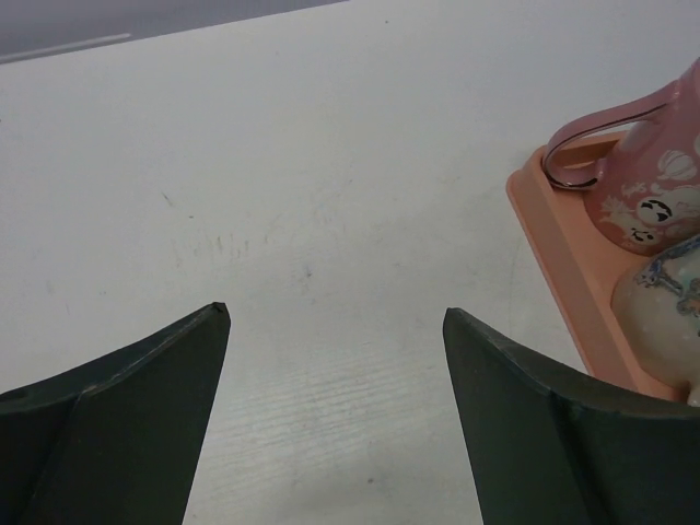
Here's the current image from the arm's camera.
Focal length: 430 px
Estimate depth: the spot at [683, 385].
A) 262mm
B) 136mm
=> A
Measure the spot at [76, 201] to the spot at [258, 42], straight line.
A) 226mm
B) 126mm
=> A
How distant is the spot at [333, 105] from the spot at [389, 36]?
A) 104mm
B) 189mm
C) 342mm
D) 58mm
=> A
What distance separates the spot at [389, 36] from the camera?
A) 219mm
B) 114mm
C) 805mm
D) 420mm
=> D
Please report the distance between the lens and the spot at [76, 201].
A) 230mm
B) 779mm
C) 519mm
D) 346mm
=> D
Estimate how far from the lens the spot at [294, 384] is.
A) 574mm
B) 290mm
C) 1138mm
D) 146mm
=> B
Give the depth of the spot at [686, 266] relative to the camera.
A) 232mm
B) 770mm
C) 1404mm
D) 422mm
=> A
